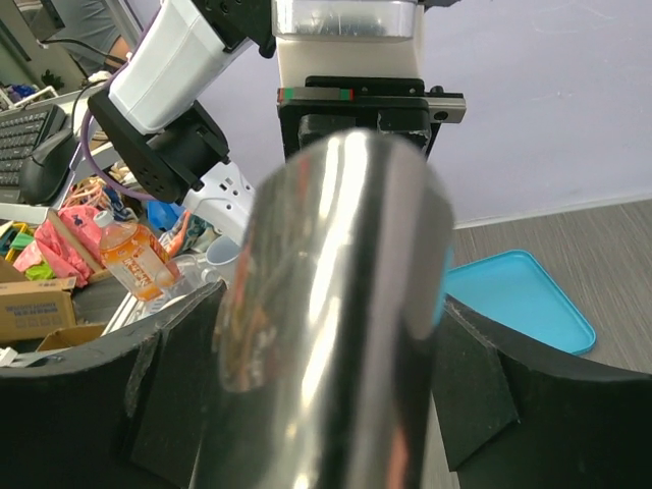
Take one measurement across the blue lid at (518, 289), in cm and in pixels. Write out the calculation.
Actual size: about 18.2 cm
Edges: (464, 265), (588, 322)
Apparent size = sqrt((588 - 464)^2 + (322 - 265)^2) = 136 px
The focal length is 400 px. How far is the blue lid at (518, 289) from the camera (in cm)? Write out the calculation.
Depth = focal length * actual size / apparent size = 400 * 18.2 / 136 = 53.5 cm
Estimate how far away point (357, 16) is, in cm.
11.6
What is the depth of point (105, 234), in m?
0.746
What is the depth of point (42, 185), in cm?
46.5
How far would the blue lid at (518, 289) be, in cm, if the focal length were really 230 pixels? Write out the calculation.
Depth = focal length * actual size / apparent size = 230 * 18.2 / 136 = 30.8 cm
